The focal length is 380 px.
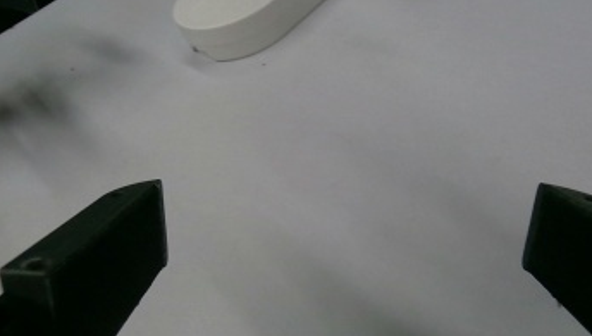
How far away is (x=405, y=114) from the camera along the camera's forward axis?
0.20 meters

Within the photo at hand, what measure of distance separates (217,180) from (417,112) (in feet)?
0.39

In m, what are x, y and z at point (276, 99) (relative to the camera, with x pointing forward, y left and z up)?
(0.244, 0.013, 0.045)

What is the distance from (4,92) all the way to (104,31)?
0.363ft

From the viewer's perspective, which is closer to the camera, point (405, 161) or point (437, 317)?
point (437, 317)

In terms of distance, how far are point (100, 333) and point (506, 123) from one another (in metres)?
0.19

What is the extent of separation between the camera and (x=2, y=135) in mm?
322

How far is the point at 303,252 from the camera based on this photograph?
0.576ft

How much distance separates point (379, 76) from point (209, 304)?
159 mm

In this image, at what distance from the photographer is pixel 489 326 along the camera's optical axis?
135 mm

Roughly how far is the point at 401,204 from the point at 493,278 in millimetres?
48

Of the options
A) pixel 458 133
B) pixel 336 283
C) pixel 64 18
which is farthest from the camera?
pixel 64 18

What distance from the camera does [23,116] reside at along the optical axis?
33.1cm

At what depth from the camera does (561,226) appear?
76 millimetres

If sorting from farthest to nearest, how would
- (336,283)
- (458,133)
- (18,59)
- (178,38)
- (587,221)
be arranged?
1. (18,59)
2. (178,38)
3. (458,133)
4. (336,283)
5. (587,221)

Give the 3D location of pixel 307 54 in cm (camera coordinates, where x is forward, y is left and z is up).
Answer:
(26.1, -0.8, 8.0)

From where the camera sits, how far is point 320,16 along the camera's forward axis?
11.19 inches

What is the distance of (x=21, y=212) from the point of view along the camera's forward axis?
0.836 ft

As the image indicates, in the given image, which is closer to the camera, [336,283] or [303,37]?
[336,283]

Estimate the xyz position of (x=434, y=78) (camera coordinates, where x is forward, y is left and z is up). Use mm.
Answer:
(213, -80, 52)

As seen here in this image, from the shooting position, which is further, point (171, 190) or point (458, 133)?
point (171, 190)

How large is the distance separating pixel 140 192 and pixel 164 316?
0.12m

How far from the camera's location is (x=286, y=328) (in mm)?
158
